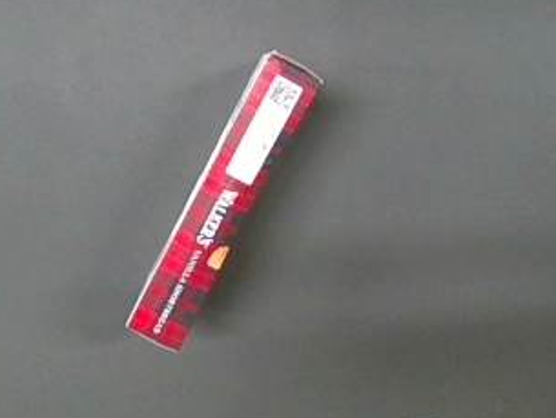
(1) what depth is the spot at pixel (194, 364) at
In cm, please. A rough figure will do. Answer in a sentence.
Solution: From the viewpoint of this photo, the spot at pixel (194, 364) is 58 centimetres away.
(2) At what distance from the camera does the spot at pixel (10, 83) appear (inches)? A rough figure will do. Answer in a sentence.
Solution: The depth of the spot at pixel (10, 83) is 21 inches.
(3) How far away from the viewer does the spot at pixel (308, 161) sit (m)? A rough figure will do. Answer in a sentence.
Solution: The spot at pixel (308, 161) is at a depth of 0.56 metres.
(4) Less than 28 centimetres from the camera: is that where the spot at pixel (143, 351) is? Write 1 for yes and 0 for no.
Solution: 0
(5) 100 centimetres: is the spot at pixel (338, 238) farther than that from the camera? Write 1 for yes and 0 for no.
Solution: 0
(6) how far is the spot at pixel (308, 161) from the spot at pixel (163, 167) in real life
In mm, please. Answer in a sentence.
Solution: The distance from the spot at pixel (163, 167) to the spot at pixel (308, 161) is 116 millimetres.
